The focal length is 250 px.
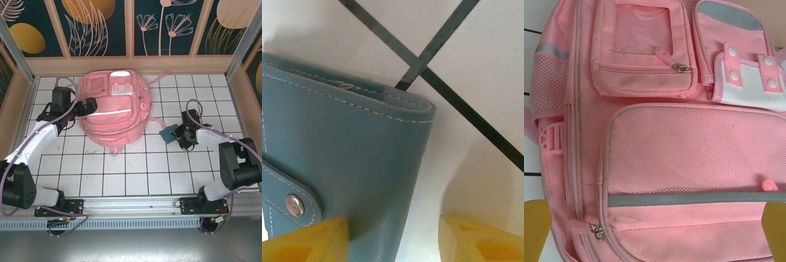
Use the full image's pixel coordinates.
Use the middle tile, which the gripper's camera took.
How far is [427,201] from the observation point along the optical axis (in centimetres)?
9.6

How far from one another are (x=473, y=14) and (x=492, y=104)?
0.089 feet

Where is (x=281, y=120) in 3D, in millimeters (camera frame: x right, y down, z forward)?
(-43, -4, 93)

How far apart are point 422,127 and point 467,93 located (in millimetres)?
20

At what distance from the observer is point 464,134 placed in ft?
0.272

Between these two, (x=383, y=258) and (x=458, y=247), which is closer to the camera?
(x=458, y=247)

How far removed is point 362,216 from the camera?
86 mm

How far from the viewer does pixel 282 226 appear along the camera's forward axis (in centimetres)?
11.1

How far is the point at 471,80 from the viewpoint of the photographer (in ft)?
0.253

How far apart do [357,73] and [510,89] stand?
0.053 metres

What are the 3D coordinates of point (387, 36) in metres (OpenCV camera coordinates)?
(-0.002, -0.032, 0.083)

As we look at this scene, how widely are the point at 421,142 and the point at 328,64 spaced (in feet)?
0.163

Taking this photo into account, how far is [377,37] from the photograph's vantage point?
0.085 m

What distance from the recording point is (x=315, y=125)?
0.085 metres

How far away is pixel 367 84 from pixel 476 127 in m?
0.040

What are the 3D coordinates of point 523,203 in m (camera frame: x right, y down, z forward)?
(0.044, 0.024, 0.082)

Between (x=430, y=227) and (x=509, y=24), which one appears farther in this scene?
(x=430, y=227)

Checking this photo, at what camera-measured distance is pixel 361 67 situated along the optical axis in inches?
3.56

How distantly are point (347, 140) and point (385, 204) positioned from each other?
24 millimetres

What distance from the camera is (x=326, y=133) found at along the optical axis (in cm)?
8.3

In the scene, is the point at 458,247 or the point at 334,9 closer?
the point at 458,247
